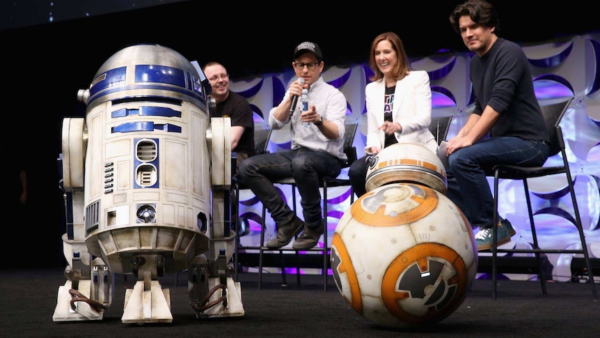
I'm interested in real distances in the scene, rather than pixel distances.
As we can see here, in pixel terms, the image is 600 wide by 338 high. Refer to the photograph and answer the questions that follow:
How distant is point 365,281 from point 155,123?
3.07ft

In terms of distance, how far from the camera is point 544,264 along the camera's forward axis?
223 inches

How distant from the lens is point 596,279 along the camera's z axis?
5.56 meters

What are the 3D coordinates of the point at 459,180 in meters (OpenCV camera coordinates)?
(0.86, 0.06, 3.53)

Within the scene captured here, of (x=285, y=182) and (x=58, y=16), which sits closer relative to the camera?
(x=285, y=182)

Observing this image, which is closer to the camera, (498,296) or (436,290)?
(436,290)

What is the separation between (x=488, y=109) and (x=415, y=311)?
1.83m

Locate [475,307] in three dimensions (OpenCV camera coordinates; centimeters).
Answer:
(80, 63, 299)

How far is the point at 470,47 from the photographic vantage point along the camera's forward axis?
3.79 m

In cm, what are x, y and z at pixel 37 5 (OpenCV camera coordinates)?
(-266, -165, 666)

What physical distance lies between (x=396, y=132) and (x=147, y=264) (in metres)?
2.00

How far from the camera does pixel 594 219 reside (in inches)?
223

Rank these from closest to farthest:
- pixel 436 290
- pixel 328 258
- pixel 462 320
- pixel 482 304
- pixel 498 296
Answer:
pixel 436 290 < pixel 462 320 < pixel 482 304 < pixel 498 296 < pixel 328 258

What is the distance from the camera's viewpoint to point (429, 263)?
1.99 meters

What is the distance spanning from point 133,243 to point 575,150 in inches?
182

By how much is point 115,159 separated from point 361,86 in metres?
4.62

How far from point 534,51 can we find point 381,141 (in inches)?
108

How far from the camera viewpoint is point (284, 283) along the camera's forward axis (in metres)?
4.91

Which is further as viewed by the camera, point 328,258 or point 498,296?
point 328,258

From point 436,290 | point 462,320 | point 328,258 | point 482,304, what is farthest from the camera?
point 328,258

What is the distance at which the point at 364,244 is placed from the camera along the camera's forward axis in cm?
205

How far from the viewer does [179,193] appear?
232 centimetres

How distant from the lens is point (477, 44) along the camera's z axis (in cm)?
375
